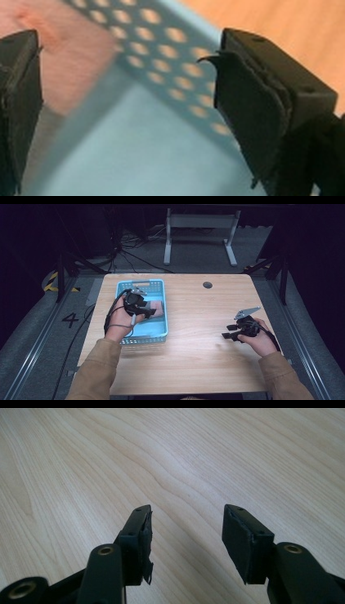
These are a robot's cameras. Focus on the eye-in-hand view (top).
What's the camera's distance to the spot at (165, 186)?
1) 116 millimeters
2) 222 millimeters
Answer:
2)
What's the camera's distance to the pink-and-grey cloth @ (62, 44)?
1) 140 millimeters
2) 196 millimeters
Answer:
2)
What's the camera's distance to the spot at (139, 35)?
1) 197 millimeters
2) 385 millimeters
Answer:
1)
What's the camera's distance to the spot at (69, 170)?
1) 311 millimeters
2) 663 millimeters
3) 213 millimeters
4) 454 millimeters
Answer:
3)
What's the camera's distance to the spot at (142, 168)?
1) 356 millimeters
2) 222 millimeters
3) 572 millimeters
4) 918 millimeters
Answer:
2)
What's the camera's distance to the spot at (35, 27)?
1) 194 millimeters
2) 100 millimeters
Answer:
1)
